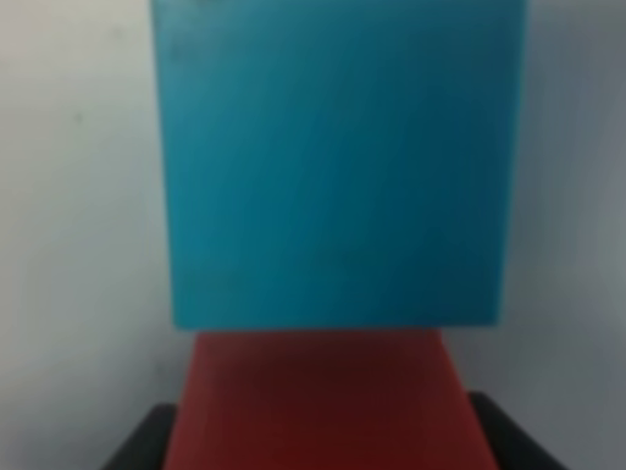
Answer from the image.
The blue cube seen at (337, 155) — depth? 8.6 centimeters.
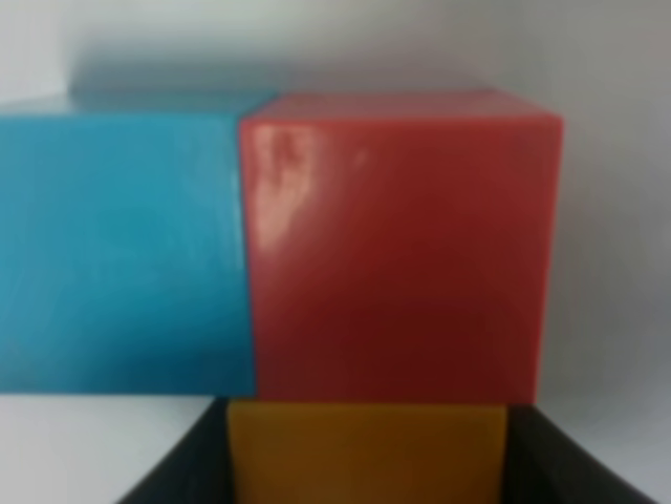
The red block seen at (398, 247) — depth? 8.7 centimeters.
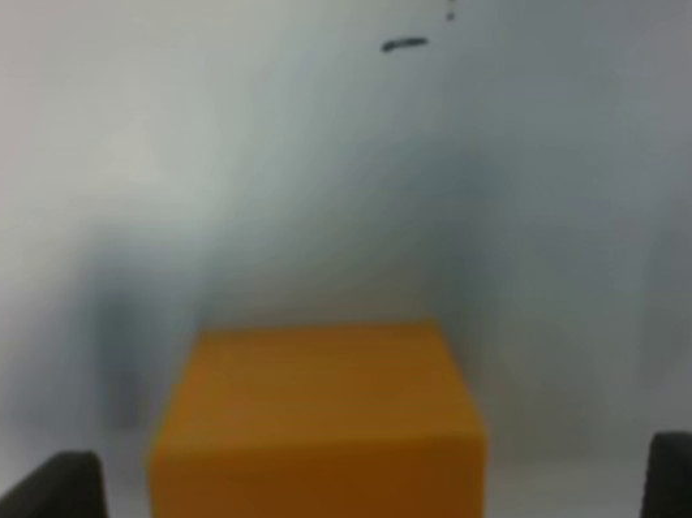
The orange cube seen at (318, 450) — depth? 9.3 centimeters.
